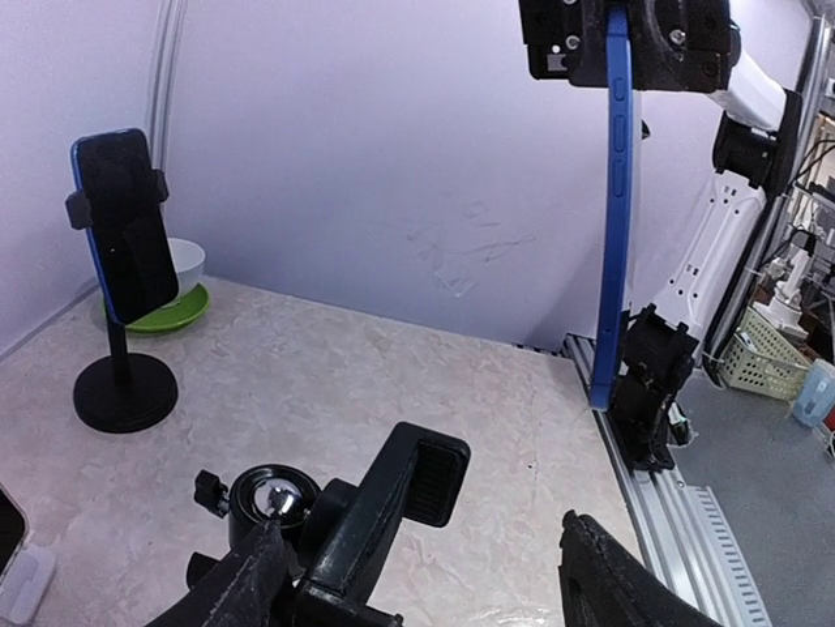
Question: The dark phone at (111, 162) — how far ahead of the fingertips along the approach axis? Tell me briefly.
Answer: Around 24 centimeters to go.

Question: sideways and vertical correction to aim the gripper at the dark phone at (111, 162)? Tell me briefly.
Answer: Translate 23 centimeters left and 7 centimeters up.

